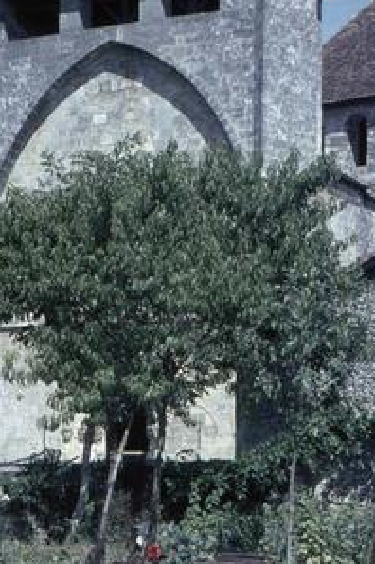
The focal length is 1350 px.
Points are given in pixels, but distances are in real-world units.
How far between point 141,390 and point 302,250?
4.46 m

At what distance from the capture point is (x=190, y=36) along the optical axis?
26.1 meters

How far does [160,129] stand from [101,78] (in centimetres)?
171

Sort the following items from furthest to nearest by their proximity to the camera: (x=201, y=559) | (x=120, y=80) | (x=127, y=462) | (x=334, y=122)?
1. (x=334, y=122)
2. (x=120, y=80)
3. (x=127, y=462)
4. (x=201, y=559)

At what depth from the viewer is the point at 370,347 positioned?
2139 cm

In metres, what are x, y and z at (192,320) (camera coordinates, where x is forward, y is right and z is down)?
(18.61, 0.07, 0.54)

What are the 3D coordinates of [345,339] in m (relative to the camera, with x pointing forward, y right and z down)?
(20.99, 2.47, 0.90)

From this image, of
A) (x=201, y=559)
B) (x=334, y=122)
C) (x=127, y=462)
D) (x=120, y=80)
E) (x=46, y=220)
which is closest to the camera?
(x=201, y=559)

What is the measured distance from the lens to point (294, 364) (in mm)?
21101

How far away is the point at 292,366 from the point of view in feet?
69.3

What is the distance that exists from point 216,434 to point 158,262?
783 cm

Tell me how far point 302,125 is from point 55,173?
688 centimetres

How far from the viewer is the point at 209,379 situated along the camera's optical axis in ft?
63.3

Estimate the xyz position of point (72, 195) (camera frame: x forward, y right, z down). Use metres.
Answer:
(18.67, -1.57, -1.18)

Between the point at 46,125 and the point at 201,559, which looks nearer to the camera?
the point at 201,559

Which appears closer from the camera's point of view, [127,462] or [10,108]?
[127,462]

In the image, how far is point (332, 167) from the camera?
72.4ft

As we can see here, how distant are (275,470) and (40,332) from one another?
4636 mm

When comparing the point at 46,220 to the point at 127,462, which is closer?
the point at 46,220

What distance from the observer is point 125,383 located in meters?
17.7

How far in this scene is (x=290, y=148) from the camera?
24518 mm

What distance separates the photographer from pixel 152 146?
2694 centimetres

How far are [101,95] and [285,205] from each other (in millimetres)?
7503
